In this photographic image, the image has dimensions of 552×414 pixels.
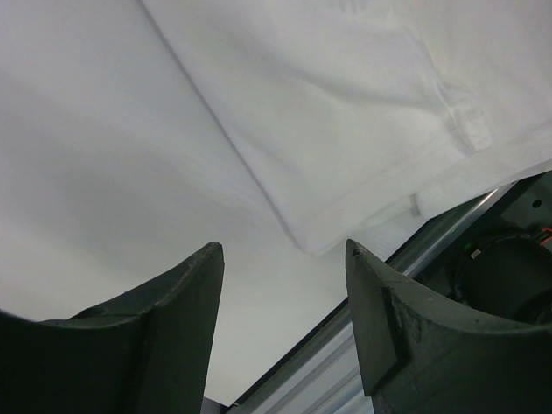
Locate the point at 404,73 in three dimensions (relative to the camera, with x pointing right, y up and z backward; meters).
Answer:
(0.075, 0.079, -0.202)

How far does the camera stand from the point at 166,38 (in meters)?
0.188

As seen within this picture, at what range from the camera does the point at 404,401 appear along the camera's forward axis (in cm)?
7.7

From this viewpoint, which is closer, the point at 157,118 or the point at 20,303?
the point at 157,118

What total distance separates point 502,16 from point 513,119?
0.061 metres

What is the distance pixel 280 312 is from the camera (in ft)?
0.907

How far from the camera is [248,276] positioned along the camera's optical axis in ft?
0.848

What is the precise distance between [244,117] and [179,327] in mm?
146

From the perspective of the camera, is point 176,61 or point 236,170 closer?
point 176,61

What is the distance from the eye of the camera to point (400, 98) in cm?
20.8

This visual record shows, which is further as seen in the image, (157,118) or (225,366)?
(225,366)

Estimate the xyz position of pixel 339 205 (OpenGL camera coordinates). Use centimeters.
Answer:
(4.2, 0.1, -23.1)

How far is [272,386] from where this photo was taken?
1.039ft

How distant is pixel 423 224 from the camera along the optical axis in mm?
250

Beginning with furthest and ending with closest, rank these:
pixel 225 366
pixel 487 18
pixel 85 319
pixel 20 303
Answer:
pixel 225 366, pixel 20 303, pixel 487 18, pixel 85 319

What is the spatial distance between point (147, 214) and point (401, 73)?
183mm

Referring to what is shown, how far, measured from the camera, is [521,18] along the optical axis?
0.191m

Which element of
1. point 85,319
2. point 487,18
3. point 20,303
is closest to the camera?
point 85,319

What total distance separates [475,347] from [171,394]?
0.071 m

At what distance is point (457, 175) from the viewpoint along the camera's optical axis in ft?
0.735

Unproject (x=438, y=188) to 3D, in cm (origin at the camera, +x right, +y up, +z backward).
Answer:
(10.7, 1.2, -22.7)

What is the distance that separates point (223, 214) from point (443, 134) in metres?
0.152

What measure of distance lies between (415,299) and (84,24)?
20.6 centimetres
